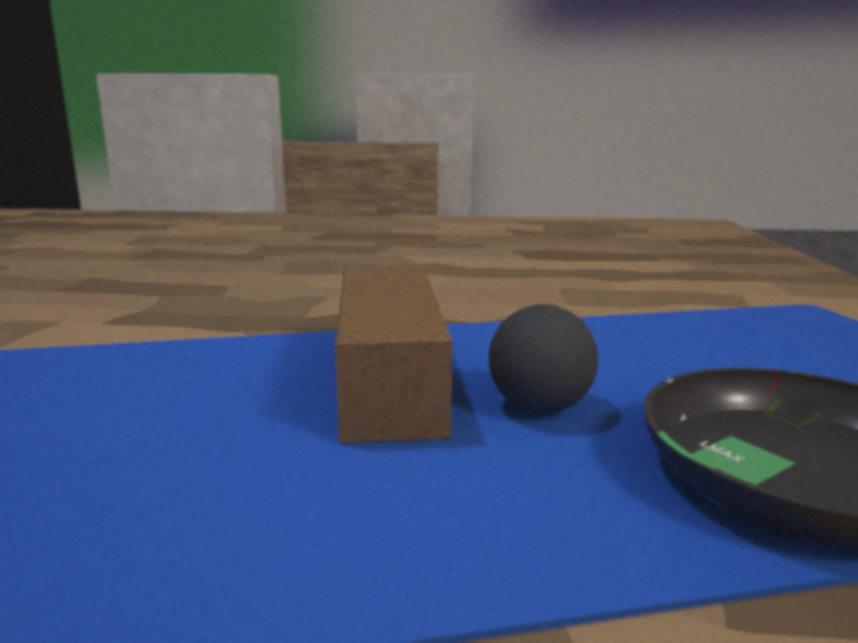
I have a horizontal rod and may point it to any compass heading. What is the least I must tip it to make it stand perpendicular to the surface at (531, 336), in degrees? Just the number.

41

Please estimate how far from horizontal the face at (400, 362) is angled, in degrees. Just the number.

90

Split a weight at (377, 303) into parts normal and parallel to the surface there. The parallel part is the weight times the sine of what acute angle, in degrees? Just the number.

0

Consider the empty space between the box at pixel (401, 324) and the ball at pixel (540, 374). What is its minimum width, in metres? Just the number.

0.017

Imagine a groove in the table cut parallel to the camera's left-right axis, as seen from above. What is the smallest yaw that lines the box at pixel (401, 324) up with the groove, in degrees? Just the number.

85

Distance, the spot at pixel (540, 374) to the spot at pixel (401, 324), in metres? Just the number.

0.050

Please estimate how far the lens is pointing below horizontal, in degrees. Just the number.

18

